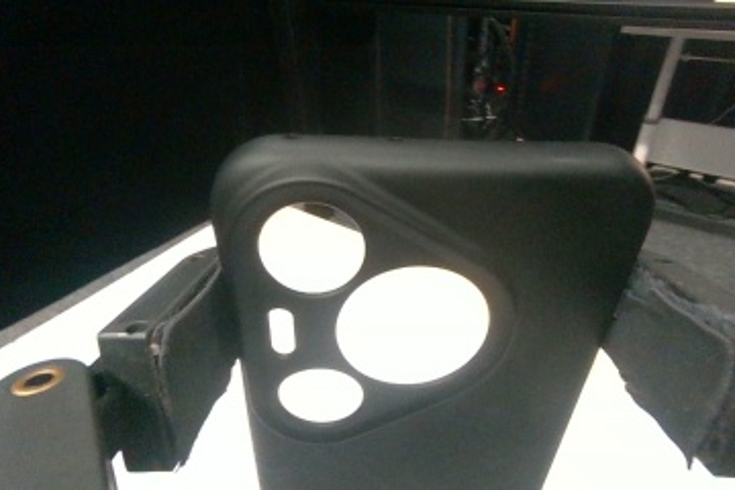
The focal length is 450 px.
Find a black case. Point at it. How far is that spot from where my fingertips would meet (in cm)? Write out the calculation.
Where the fingertips would meet: at (409, 269), depth ≈ 11.2 cm
Black case: at (523, 215), depth ≈ 7.5 cm
Forward = object depth − fingertip depth = 7.5 − 11.2 = -3.7 cm
Right of the fingertips ≈ 1.6 cm
Down from the fingertips ≈ -1.1 cm
Distance = √(forward² + right² + down²) = √((-3.7)² + 1.6² + (-1.1)²) = 4.2 cm
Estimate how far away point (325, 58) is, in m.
1.398
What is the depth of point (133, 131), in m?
1.075
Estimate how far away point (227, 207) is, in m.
0.075
